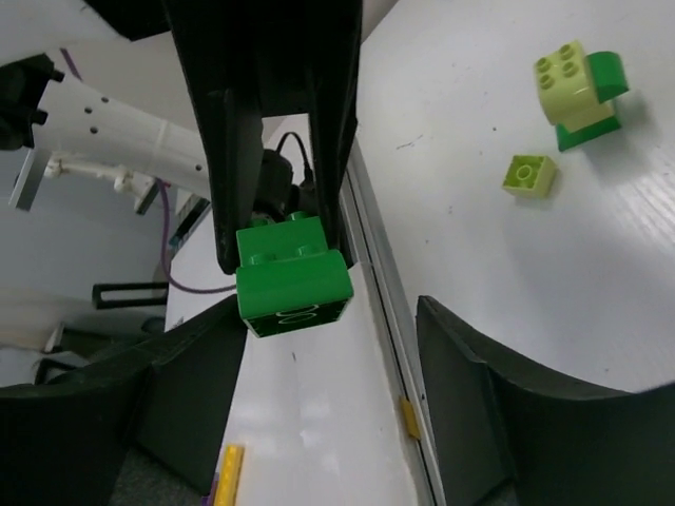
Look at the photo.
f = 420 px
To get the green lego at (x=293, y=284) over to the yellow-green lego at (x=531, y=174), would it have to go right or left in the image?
Right
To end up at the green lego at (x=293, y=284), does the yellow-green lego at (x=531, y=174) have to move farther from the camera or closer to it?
Closer
